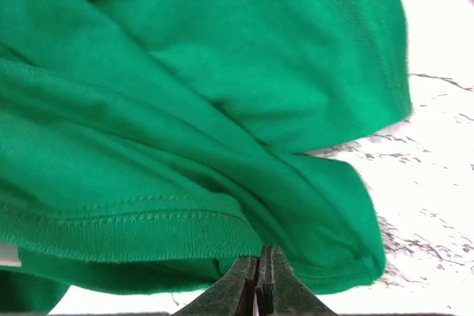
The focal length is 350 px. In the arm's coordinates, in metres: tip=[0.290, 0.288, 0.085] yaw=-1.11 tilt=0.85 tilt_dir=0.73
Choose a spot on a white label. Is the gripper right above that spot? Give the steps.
White label: at (4, 255)
Where the gripper would land: (292, 233)
Error right in the picture ≈ -0.123 m
Error up in the picture ≈ -0.004 m
Picture right, in the arm's axes = (cos(yaw), sin(yaw)) = (cos(-1.11), sin(-1.11)) = (0.445, -0.896)
Picture up, in the arm's axes = (-sin(yaw), cos(yaw)) = (0.896, 0.445)
Move = error right × picture right + error up × picture up = -0.123 × (0.445, -0.896) + (-0.004) × (0.896, 0.445) = (-0.058, 0.108) m
Target = tip + move = (0.290, 0.288) + (-0.058, 0.108) = (0.232, 0.396) m
Length of the move = √((-0.058)² + 0.108²) = 0.123 m
Lined up (within 0.02 m)? 0.123 ≥ 0.02, so no
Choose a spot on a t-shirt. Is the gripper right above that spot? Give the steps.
T-shirt: at (155, 117)
Where the gripper would land: (292, 233)
Error right in the picture ≈ -0.071 m
Error up in the picture ≈ 0.066 m
Picture right, in the arm's axes = (cos(yaw), sin(yaw)) = (cos(-1.11), sin(-1.11)) = (0.445, -0.896)
Picture up, in the arm's axes = (-sin(yaw), cos(yaw)) = (0.896, 0.445)
Move = error right × picture right + error up × picture up = -0.071 × (0.445, -0.896) + 0.066 × (0.896, 0.445) = (0.028, 0.093) m
Target = tip + move = (0.290, 0.288) + (0.028, 0.093) = (0.318, 0.381) m
Length of the move = √(0.028² + 0.093²) = 0.097 m
Lined up (within 0.02 m)? 0.097 ≥ 0.02, so no
